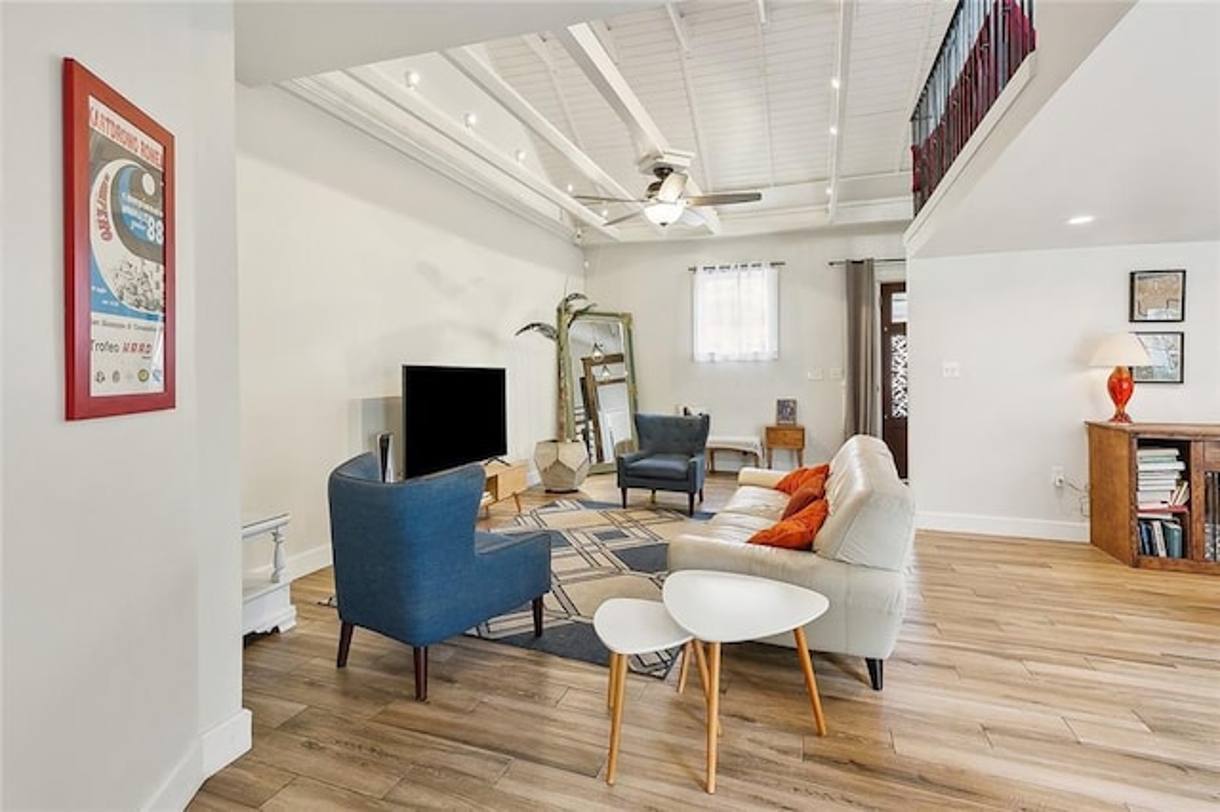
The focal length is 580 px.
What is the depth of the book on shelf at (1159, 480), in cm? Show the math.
Endpoints: (1136, 480), (1183, 480)
True span ≈ 30.1 cm
Span in the image = 1183 - 1136 = 47 px
Distance from the camera = focal length * true span / span in the image = 580 * 30.1 / 47 = 371.4 cm
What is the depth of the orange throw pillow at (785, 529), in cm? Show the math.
Endpoints: (748, 542), (827, 499)
True span ≈ 39.0 cm
Span in the image = sqrt((827 - 748)^2 + (542 - 499)^2) = 90 px
Distance from the camera = focal length * true span / span in the image = 580 * 39.0 / 90 = 251.3 cm
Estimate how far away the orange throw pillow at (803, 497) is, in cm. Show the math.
Endpoints: (781, 515), (825, 488)
True span ≈ 27.0 cm
Span in the image = sqrt((825 - 781)^2 + (515 - 488)^2) = 52 px
Distance from the camera = focal length * true span / span in the image = 580 * 27.0 / 52 = 301.2 cm
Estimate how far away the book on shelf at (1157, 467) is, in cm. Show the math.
Endpoints: (1137, 466), (1184, 466)
True span ≈ 30.8 cm
Span in the image = 1184 - 1137 = 47 px
Distance from the camera = focal length * true span / span in the image = 580 * 30.8 / 47 = 380.1 cm
